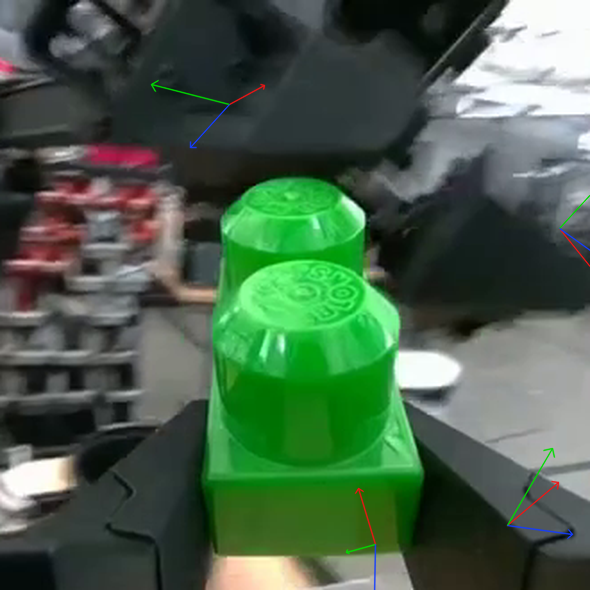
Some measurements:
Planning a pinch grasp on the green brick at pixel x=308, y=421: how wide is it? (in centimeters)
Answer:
2.5 cm
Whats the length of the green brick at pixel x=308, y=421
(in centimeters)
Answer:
6.5 cm
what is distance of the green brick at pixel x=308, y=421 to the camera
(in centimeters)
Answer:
7.7 cm
